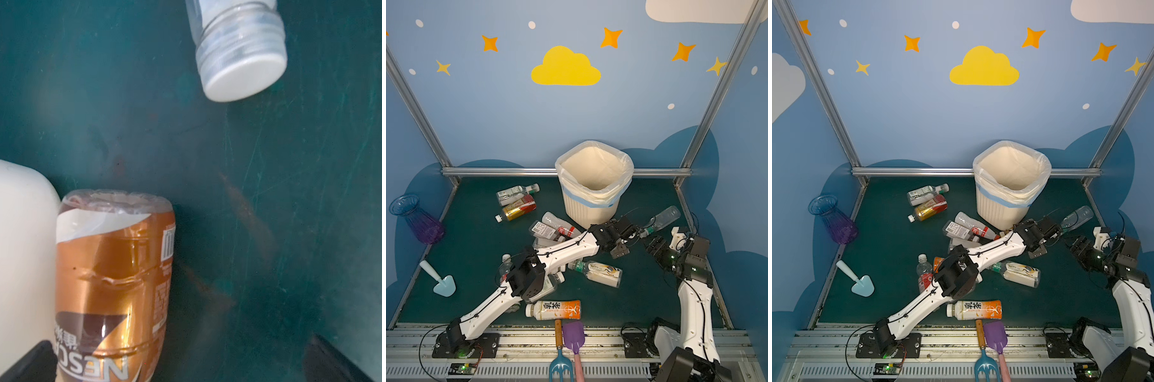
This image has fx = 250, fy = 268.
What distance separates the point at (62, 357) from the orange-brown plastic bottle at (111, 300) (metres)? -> 0.035 meters
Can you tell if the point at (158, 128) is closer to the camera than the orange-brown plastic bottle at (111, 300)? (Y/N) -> N
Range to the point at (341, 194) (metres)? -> 0.120 meters
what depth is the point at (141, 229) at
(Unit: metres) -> 0.108 meters
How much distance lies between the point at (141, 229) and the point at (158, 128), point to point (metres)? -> 0.081 meters
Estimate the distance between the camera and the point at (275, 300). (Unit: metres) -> 0.127 meters
